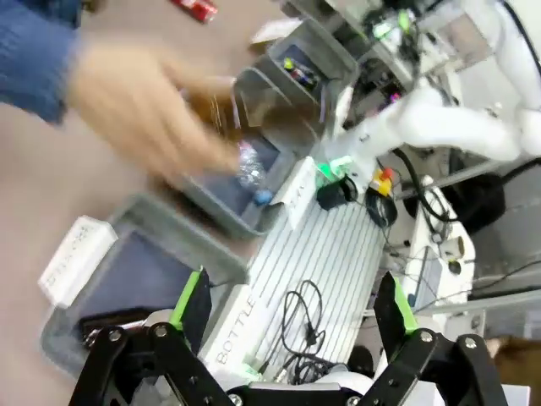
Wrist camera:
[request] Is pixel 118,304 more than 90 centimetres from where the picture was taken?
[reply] no
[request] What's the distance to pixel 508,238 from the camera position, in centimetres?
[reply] 272.9
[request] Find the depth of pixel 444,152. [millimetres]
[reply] 2973
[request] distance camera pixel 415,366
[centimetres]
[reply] 8.1
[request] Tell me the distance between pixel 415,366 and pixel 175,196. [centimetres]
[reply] 50.9
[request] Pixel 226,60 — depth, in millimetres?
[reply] 673
